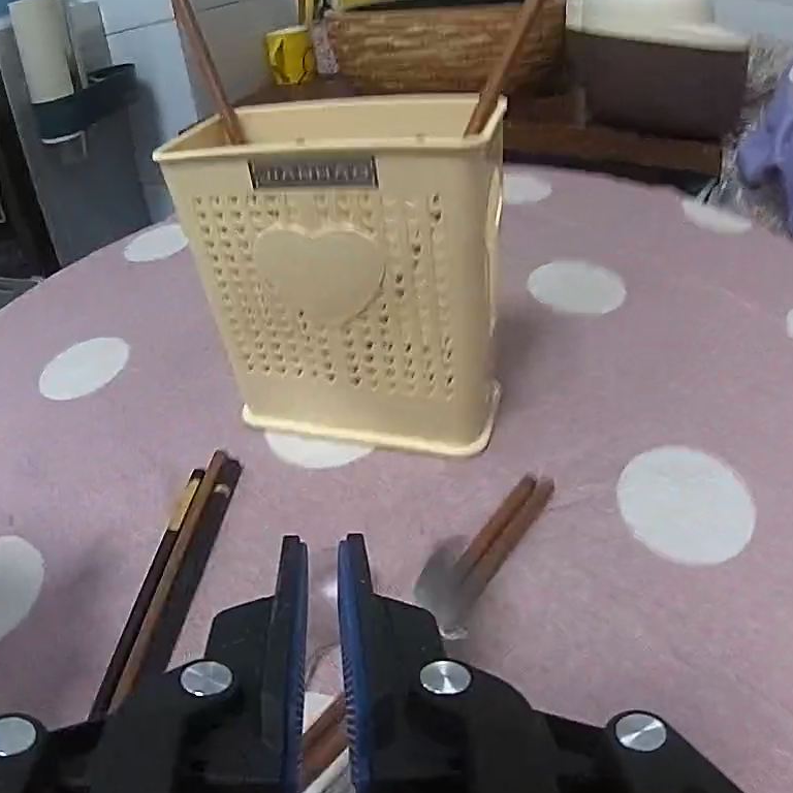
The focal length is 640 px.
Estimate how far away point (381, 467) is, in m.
0.31
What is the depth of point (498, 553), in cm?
25.0
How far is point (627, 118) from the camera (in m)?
0.65
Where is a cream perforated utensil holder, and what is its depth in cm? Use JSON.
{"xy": [341, 235], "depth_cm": 24.6}
